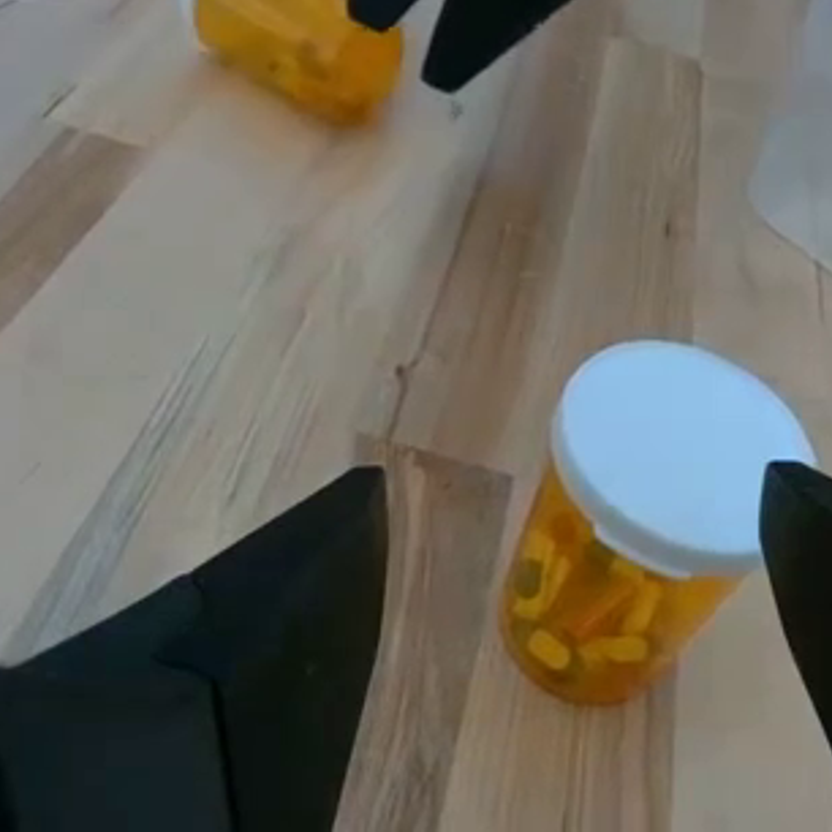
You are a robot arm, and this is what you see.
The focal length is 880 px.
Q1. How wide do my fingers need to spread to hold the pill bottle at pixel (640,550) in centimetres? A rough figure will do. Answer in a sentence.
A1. For the pill bottle at pixel (640,550), the width is 4 cm.

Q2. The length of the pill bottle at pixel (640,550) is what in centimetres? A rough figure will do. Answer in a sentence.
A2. The actual length of the pill bottle at pixel (640,550) is close to 8 cm.

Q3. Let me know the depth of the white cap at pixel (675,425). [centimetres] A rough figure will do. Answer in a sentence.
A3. The z-distance from the camera to the white cap at pixel (675,425) is 16 cm.

